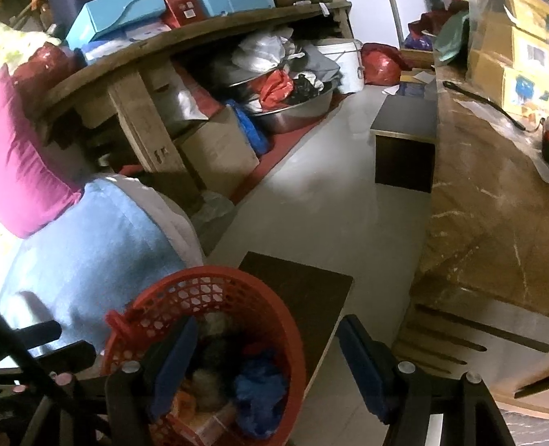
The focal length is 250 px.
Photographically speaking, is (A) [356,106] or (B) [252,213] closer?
(B) [252,213]

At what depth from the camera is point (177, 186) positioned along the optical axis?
683 mm

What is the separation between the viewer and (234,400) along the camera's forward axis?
207mm

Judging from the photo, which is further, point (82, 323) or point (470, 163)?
point (82, 323)

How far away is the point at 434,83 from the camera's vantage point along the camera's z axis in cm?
98.6

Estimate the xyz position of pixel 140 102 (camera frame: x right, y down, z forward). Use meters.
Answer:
(-0.333, -0.318, 0.520)

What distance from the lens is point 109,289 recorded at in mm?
250

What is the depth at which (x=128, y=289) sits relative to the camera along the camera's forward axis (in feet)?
0.865

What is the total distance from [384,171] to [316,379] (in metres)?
0.627

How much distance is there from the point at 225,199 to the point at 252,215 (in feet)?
0.351

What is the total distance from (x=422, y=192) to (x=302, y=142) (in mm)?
582

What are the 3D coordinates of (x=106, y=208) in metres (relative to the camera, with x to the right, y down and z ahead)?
(-0.266, -0.029, 0.333)

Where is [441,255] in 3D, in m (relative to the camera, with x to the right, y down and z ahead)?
(0.075, 0.012, 0.093)

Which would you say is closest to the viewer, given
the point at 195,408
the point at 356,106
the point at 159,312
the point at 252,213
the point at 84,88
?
the point at 195,408

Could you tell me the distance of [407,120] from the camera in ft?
2.110

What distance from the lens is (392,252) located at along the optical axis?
600 millimetres

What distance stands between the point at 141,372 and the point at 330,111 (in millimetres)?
1429

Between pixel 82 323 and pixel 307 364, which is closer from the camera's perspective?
pixel 82 323

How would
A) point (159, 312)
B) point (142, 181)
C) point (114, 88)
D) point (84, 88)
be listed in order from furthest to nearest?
point (142, 181), point (114, 88), point (84, 88), point (159, 312)

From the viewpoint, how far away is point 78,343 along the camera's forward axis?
0.105 m

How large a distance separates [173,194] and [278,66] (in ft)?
2.349

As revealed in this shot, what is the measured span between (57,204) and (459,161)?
0.611 m

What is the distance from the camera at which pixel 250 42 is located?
83.1 centimetres
